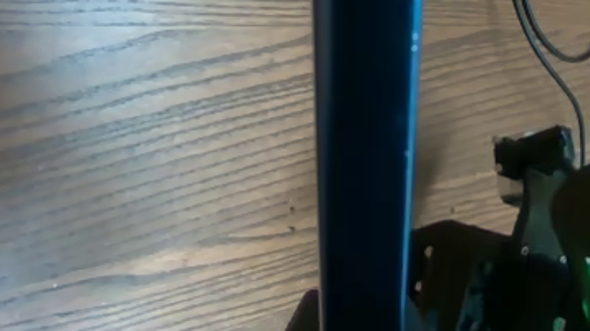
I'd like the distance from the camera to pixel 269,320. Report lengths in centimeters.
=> approx. 35.3cm
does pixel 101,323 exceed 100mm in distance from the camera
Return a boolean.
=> true
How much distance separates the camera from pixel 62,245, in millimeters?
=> approx. 286mm
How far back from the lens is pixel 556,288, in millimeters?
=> approx. 258mm
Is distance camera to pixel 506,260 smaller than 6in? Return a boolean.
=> false
